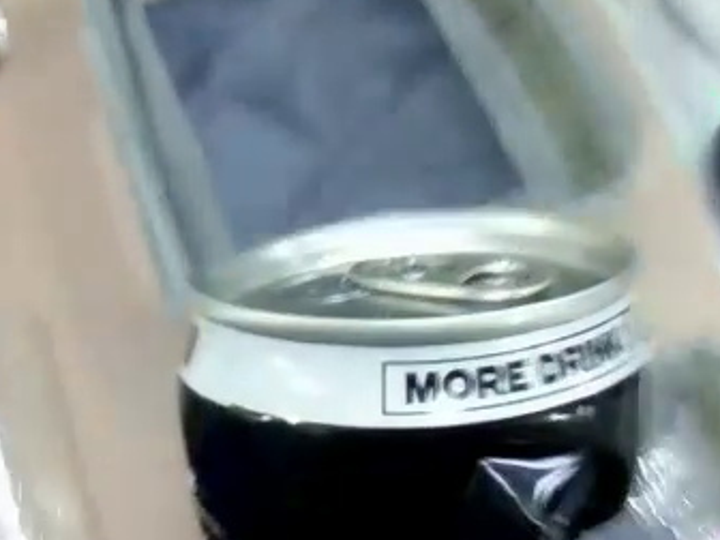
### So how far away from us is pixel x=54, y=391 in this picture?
392 mm

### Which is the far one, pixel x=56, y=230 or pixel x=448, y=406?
pixel x=56, y=230

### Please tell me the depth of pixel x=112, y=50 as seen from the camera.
375 mm

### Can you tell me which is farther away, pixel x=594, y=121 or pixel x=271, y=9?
pixel x=271, y=9

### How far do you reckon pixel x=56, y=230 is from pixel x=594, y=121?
295 mm

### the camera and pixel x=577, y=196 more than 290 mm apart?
yes

